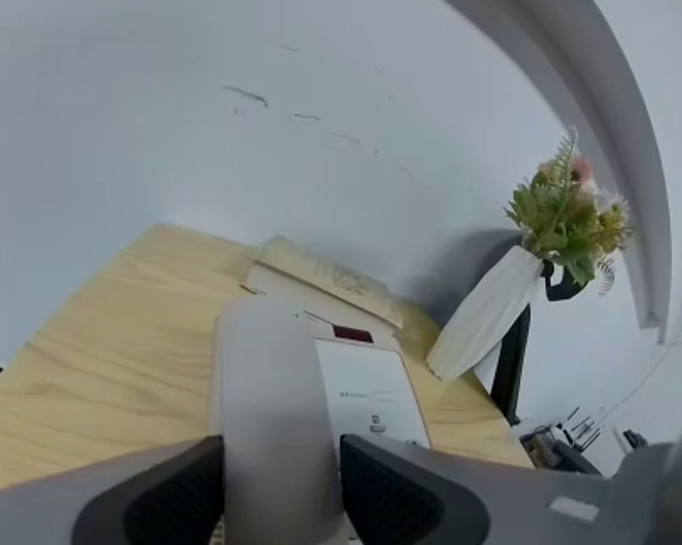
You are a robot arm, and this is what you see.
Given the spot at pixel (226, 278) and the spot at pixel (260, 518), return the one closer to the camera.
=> Between the spot at pixel (226, 278) and the spot at pixel (260, 518), the one that comes first in depth is the spot at pixel (260, 518).
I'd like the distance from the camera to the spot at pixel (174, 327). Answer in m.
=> In camera coordinates, the spot at pixel (174, 327) has a depth of 0.203 m.
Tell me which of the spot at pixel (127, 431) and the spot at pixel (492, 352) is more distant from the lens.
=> Measured from the camera, the farther of the spot at pixel (127, 431) and the spot at pixel (492, 352) is the spot at pixel (492, 352).
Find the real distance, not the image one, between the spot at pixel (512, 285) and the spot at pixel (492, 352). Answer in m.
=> The vector from the spot at pixel (512, 285) to the spot at pixel (492, 352) has a length of 0.165 m.
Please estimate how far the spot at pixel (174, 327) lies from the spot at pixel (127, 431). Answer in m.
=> The Euclidean distance from the spot at pixel (174, 327) to the spot at pixel (127, 431) measures 0.114 m.
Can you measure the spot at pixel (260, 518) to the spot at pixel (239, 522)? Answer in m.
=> The actual distance between the spot at pixel (260, 518) and the spot at pixel (239, 522) is close to 0.008 m.
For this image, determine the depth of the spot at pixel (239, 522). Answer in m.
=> The distance between the lens and the spot at pixel (239, 522) is 0.058 m.
